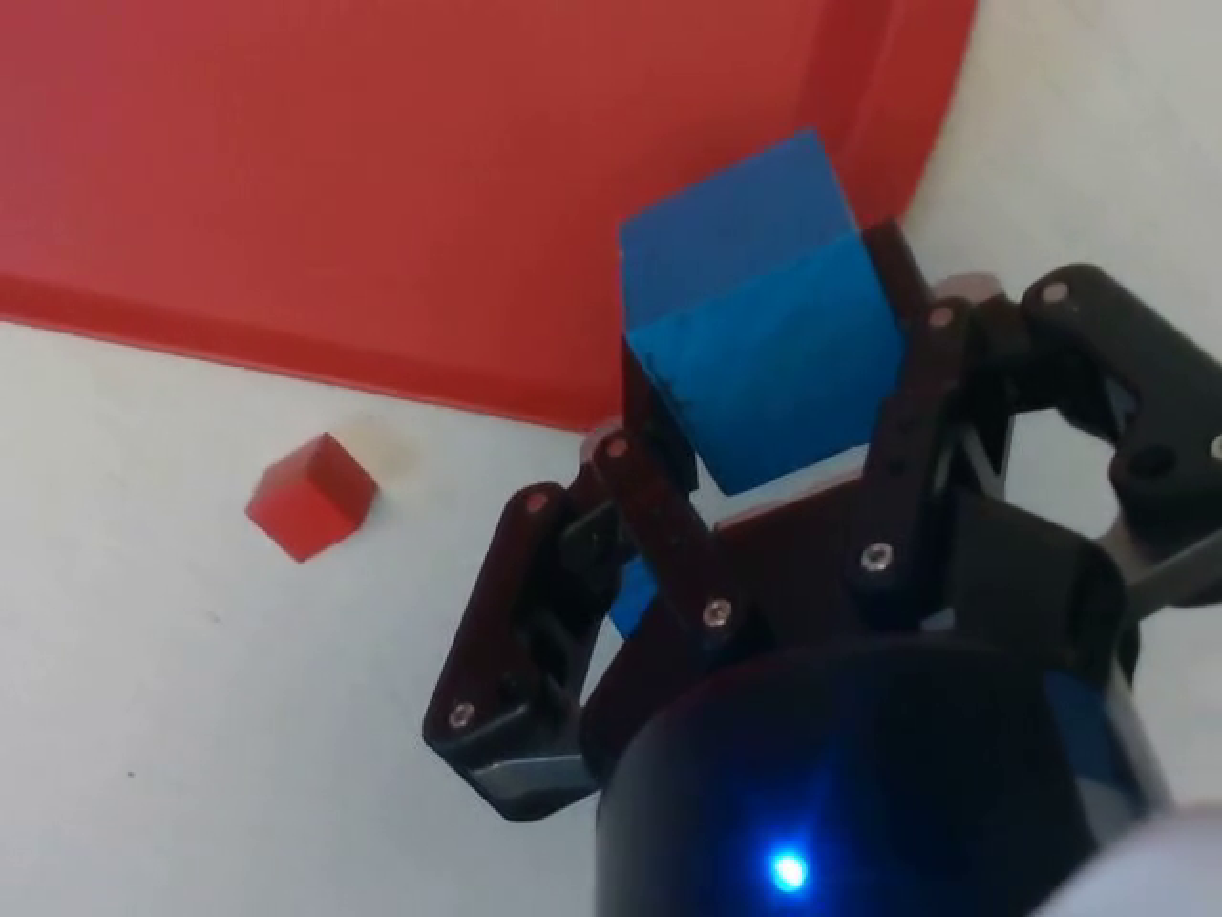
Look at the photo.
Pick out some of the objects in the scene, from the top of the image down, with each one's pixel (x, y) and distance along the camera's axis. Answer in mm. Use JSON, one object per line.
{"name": "red tray", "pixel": [426, 199], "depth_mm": 363}
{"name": "red cube", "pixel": [317, 495], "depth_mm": 401}

